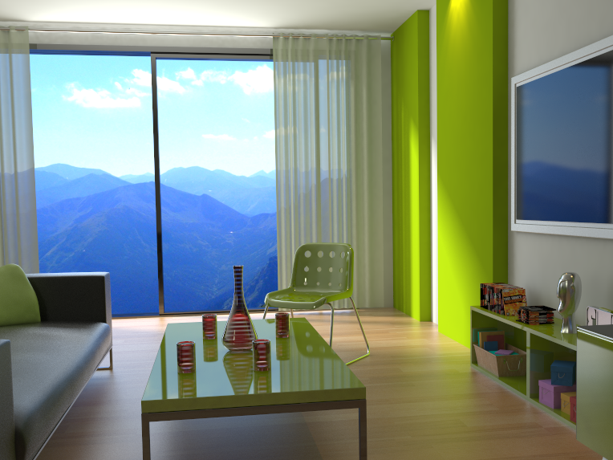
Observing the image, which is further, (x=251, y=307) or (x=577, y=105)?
(x=251, y=307)

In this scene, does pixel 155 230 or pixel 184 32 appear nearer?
pixel 184 32

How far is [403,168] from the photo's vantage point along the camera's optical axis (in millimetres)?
6497

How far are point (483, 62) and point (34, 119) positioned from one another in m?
9.33

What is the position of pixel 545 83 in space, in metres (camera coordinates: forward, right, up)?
(3.90, 1.31, 0.80)

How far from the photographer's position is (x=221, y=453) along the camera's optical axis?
9.62 feet

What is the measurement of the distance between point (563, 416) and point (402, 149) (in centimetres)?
368

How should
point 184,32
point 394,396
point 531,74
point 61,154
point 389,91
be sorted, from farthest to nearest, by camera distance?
1. point 61,154
2. point 389,91
3. point 184,32
4. point 531,74
5. point 394,396

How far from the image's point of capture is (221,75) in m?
12.8

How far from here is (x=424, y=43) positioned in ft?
19.7

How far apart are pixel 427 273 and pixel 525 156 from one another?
6.89 ft

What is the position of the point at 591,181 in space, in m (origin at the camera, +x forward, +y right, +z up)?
(3.43, 1.39, 0.23)

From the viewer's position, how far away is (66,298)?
14.1 feet

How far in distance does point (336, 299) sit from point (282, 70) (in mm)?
2846

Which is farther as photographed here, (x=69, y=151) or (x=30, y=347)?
(x=69, y=151)

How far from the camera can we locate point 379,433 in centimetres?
314

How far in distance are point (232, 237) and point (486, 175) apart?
873 centimetres

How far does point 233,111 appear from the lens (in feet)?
42.1

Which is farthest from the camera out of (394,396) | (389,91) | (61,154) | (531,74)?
(61,154)

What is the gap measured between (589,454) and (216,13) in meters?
4.65

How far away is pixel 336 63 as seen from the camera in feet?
21.9

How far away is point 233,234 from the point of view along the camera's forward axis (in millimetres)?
12901

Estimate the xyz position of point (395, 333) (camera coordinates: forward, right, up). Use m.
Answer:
(5.55, 0.70, -0.81)
